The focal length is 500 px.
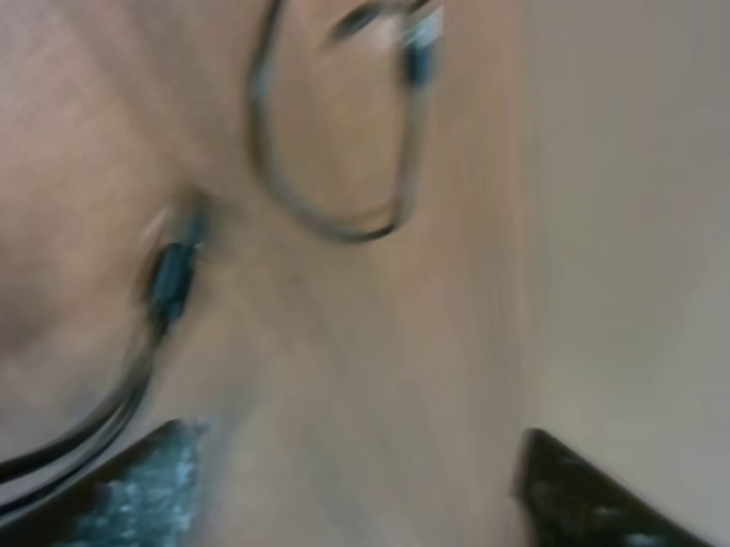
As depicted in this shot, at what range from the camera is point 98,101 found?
130 mm

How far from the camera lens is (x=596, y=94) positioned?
329 mm

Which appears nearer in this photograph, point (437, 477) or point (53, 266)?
point (53, 266)

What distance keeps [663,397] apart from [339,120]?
1.445ft

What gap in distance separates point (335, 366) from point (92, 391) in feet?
0.382

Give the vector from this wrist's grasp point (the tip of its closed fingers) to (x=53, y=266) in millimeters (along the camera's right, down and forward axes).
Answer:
(-81, -36, 34)

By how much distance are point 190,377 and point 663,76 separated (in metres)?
0.318

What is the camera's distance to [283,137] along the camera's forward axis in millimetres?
185

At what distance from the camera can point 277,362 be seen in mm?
205

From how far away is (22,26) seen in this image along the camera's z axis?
11.4 cm

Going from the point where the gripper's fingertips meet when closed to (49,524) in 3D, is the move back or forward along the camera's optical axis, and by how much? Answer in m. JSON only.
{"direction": "back", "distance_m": 0.036}

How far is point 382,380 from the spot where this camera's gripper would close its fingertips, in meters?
0.184

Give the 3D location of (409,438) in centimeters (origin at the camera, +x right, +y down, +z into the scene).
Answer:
(2.9, 10.7, 32.0)

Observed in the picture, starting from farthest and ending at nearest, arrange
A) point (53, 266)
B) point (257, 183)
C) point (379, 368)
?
point (379, 368)
point (257, 183)
point (53, 266)

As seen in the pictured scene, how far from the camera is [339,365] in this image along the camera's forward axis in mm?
241

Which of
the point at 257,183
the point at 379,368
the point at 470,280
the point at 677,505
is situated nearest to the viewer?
the point at 257,183

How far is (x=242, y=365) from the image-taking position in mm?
190

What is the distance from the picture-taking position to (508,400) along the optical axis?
0.479m

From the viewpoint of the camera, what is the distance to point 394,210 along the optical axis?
10.02 inches

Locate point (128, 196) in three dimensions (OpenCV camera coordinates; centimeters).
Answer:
(-6.8, -2.2, 14.2)

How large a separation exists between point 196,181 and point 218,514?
0.130 metres

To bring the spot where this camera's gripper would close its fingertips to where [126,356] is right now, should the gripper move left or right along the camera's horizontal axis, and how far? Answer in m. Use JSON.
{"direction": "left", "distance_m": 0.072}

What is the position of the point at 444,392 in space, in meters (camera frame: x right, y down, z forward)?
(0.057, 0.085, 0.352)

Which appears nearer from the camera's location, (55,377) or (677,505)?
(55,377)

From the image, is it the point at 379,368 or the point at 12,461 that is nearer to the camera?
the point at 12,461

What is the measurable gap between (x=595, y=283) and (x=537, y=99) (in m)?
0.173

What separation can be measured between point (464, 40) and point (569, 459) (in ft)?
0.853
